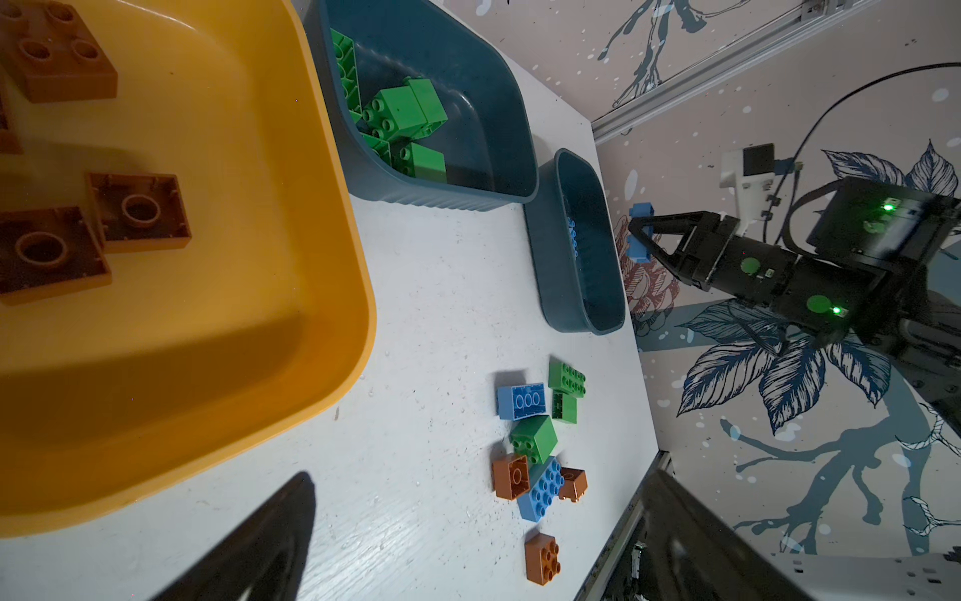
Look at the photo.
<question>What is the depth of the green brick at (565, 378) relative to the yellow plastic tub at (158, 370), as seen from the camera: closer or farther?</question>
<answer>Farther.</answer>
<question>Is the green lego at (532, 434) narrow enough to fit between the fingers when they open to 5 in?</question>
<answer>Yes.</answer>
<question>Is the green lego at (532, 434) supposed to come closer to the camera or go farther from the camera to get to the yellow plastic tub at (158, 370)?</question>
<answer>Closer.</answer>
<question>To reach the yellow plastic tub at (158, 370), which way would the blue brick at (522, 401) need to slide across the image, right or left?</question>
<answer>Left.</answer>
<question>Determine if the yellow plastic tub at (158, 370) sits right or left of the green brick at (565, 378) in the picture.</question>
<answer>Left.</answer>
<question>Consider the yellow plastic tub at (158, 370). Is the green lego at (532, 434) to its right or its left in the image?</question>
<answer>Right.</answer>
